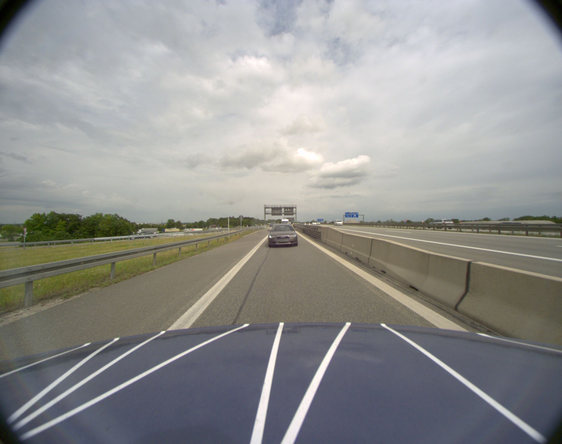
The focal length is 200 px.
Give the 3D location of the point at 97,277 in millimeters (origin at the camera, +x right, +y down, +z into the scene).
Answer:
(-6116, 1770, 6545)

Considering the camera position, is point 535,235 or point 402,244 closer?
point 402,244

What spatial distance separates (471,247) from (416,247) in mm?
2716

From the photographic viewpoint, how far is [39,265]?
994 cm

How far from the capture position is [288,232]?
45.7ft

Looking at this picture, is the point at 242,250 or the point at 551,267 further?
the point at 242,250

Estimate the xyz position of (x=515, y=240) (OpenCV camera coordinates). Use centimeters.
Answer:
(1518, 109, 1285)

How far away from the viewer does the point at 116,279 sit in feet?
21.5

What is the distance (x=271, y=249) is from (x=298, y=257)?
3.24 meters

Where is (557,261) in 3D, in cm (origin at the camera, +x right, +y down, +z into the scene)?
(967, 130, 694)

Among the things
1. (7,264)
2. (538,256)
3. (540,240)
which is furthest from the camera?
(540,240)

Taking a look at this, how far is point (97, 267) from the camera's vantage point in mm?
5385

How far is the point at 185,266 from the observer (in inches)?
315

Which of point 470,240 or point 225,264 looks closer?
point 225,264

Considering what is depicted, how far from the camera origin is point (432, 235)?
18.1 metres

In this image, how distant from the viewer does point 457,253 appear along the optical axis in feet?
29.6

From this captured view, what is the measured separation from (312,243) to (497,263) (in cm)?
940

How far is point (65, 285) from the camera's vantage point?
564cm

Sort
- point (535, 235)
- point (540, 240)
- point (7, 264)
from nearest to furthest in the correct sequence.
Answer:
point (7, 264)
point (540, 240)
point (535, 235)

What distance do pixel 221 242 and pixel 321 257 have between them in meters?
11.4

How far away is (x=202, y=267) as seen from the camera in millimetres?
7735

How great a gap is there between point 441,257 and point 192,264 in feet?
34.6

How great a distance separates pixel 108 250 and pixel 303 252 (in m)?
16.8
